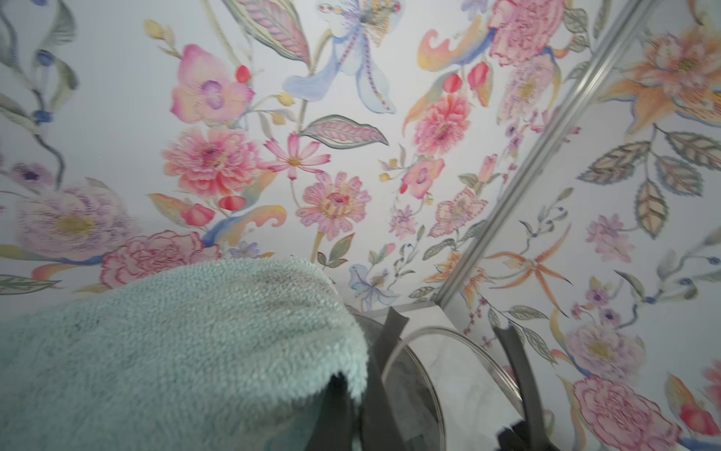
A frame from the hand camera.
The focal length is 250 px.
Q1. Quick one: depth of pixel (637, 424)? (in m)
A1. ~0.483 metres

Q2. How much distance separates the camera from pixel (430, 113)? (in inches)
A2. ~18.4 inches

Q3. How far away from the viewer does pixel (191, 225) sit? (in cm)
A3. ~39.4 centimetres

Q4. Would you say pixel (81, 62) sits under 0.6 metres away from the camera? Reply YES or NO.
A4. YES

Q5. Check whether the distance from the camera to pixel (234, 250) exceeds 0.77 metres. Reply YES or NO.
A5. NO

